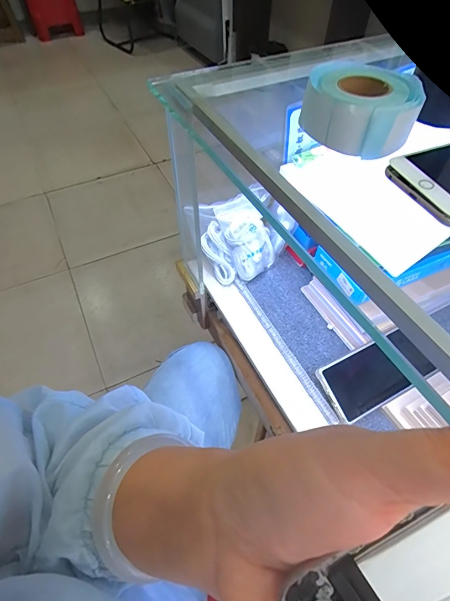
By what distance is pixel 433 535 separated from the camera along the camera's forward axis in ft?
0.31

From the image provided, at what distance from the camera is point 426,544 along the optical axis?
0.09 meters

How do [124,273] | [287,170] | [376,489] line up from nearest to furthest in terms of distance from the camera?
[376,489] < [287,170] < [124,273]

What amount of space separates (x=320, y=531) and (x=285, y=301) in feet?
1.54

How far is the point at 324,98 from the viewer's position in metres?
0.29

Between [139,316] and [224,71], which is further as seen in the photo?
[139,316]

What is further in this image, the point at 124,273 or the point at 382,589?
the point at 124,273

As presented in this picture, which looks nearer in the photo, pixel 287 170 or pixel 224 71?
pixel 224 71

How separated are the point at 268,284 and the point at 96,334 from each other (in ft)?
2.94

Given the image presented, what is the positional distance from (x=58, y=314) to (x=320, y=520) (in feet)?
4.51

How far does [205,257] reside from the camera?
579mm

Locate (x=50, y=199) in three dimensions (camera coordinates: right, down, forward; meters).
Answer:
(-0.843, -0.486, 1.690)

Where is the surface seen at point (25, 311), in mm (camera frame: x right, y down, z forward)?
(-743, 40, 1306)

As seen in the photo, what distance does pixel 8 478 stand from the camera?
18.3 cm

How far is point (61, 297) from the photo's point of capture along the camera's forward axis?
4.438 ft

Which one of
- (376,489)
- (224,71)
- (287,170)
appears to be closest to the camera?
(376,489)

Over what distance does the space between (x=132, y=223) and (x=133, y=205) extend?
0.440 feet

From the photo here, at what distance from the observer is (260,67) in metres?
0.42

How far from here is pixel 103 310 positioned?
1.32 m

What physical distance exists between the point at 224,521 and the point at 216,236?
1.553 ft

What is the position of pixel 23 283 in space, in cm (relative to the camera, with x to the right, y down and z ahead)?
(-80.7, -6.8, 140.6)

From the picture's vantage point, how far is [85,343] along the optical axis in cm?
125.9

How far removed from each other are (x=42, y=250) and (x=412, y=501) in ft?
5.46
